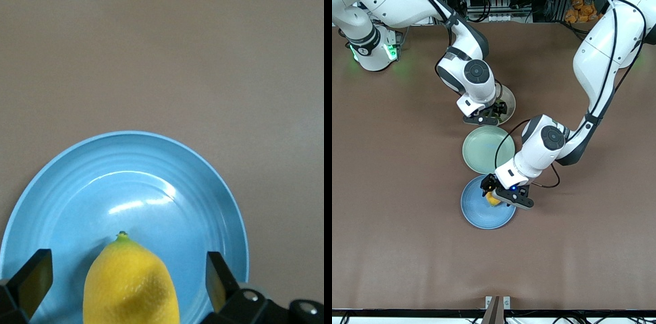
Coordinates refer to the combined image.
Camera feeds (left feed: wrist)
gripper-frame offset to the blue plate at (x=69, y=196)? Say it as you would aloud. Left: five centimetres, up: three centimetres, forward: four centimetres
In this image, is the yellow lemon at (x=130, y=283) less than 4 centimetres from the tips of the fingers? Answer yes or no. Yes
